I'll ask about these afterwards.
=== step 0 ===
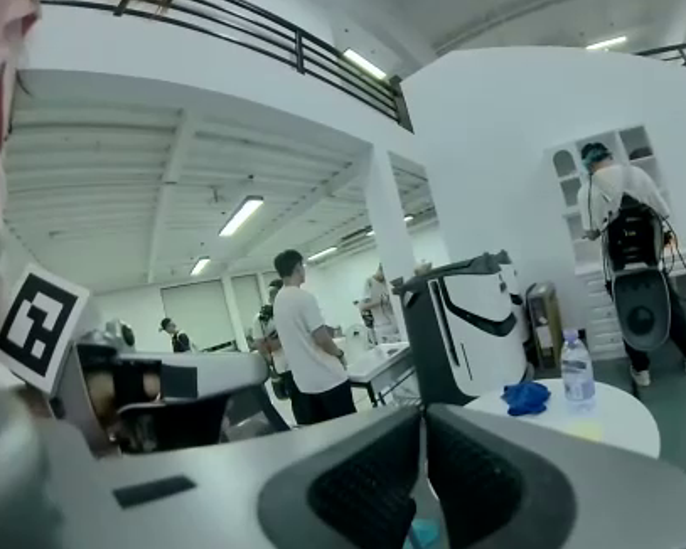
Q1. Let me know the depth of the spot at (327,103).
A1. 1.92 m.

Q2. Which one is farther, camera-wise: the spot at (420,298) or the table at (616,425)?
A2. The spot at (420,298).

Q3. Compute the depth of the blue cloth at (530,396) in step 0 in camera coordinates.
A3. 0.44 m.

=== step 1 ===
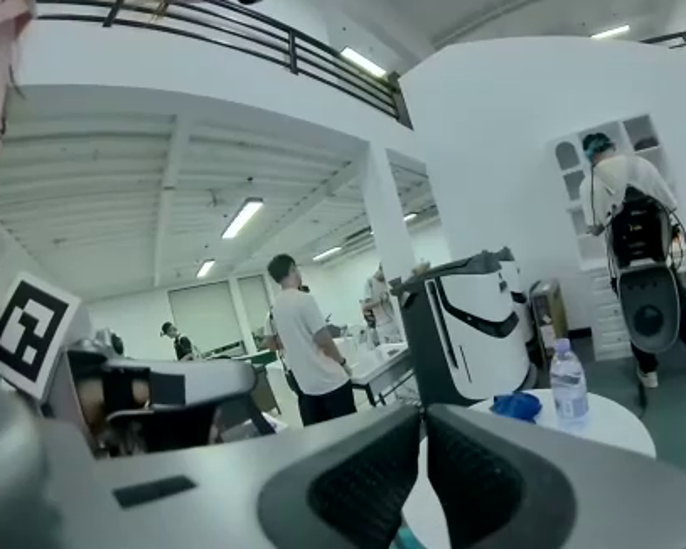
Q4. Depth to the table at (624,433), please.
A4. 0.22 m.

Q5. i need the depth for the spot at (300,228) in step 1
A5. 4.75 m.

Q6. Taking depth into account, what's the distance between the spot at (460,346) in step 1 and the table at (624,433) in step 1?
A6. 1.05 m.

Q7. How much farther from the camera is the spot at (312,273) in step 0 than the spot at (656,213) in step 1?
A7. 6.17 m.

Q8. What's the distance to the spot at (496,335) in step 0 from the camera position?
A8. 1.20 m.

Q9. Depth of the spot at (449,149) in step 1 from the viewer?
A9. 2.43 m.

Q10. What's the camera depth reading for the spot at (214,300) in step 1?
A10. 5.82 m.

